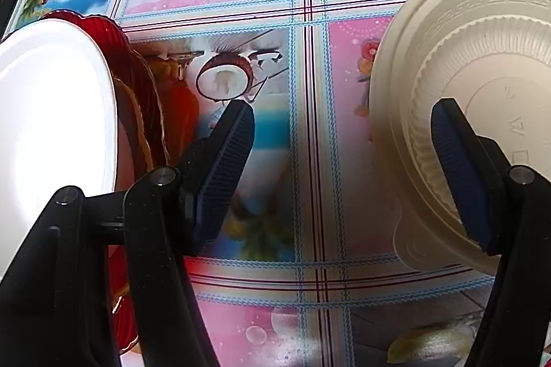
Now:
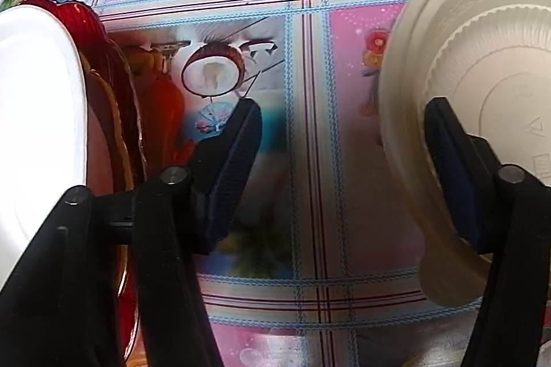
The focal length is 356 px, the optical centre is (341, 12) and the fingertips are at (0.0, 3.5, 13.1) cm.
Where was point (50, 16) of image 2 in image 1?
[77, 29]
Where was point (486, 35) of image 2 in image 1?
[472, 43]
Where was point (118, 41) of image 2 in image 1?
[140, 51]
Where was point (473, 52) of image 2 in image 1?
[459, 58]
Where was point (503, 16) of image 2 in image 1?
[490, 26]
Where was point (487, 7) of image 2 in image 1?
[473, 17]
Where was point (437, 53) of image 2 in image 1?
[423, 61]
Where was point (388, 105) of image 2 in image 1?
[378, 107]
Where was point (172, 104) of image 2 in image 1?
[188, 108]
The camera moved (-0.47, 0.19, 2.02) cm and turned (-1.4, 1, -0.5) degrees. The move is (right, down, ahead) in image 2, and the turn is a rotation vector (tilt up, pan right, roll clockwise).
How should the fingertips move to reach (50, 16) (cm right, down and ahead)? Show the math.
Match in image 1: (77, 29)
Lens distortion: too large to triangulate
Depth by eye ≈ 11.3 cm
Right of the camera ≈ -12.3 cm
Down from the camera ≈ 0.2 cm
Offset = (right, down, depth) - fingertips = (-12.3, 0.2, 11.3) - (0.0, 3.5, 13.1) = (-12.3, -3.3, -1.8) cm
Between the fingers? no
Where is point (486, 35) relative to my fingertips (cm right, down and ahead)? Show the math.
Match in image 1: (472, 43)
Lens distortion: too large to triangulate
Depth by eye ≈ 15.4 cm
Right of the camera ≈ 6.6 cm
Down from the camera ≈ 1.1 cm
Offset = (right, down, depth) - fingertips = (6.6, 1.1, 15.4) - (0.0, 3.5, 13.1) = (6.6, -2.4, 2.3) cm
Between the fingers? no
